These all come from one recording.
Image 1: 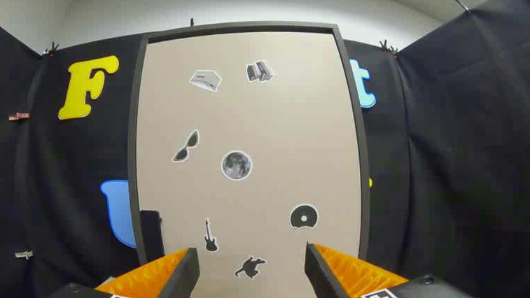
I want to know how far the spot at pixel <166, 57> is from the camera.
Roughly 33.9 centimeters.
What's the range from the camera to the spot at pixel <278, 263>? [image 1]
Roughly 31.3 centimeters.
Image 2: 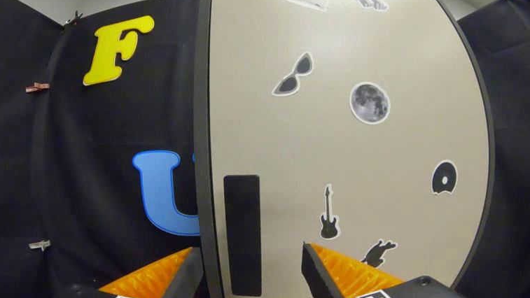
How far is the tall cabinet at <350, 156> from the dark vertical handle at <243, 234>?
Roughly 13.2 centimeters.
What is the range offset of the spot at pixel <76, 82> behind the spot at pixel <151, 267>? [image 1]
Roughly 59.4 centimeters.
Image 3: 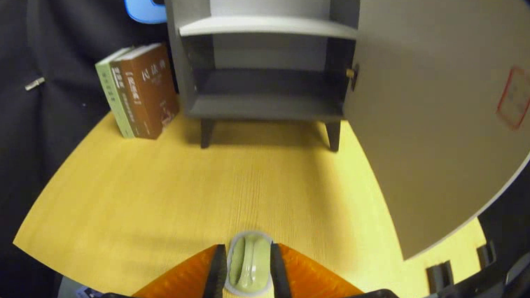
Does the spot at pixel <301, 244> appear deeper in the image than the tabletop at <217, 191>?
No.
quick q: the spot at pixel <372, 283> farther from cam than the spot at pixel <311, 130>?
No.
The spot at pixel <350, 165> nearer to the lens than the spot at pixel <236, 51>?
Yes.
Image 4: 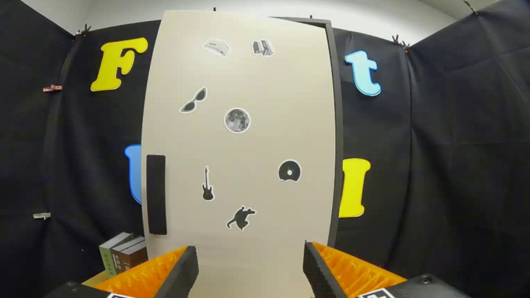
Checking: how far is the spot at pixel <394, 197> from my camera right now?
Roughly 101.4 centimeters.
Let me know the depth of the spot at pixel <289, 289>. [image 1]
Roughly 30.8 centimeters.
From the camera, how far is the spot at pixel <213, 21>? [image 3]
Roughly 38.4 centimeters.
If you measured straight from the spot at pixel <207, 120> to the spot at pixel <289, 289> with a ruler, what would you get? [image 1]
Roughly 33.9 centimeters.
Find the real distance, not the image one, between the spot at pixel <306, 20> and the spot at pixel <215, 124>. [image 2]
Roughly 16.6 centimeters.
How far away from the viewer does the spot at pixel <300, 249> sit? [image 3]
Roughly 34.2 centimeters.
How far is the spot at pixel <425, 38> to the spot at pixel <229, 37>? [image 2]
Roughly 24.8 centimeters.
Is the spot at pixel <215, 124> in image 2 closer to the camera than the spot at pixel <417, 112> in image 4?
Yes.
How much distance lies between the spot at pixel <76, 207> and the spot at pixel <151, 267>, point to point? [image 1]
Roughly 87.7 centimeters.
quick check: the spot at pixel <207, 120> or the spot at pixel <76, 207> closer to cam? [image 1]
The spot at pixel <207, 120>.
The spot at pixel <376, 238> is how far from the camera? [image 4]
Roughly 99.7 centimeters.
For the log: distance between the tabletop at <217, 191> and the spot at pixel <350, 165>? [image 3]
Roughly 30.2 centimeters.
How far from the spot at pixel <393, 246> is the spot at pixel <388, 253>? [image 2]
Roughly 1.1 centimeters.
